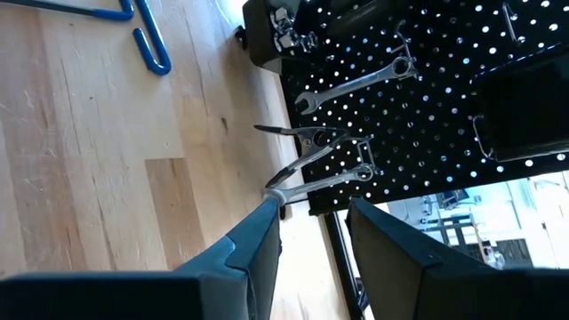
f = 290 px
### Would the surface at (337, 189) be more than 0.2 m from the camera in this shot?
Yep.

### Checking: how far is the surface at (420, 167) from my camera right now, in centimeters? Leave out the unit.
34.0

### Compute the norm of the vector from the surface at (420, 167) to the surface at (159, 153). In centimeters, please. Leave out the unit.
28.5

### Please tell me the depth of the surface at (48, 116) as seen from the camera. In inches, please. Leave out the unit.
7.6

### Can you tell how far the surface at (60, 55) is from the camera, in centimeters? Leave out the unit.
21.0

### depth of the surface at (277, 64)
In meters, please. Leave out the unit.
0.352

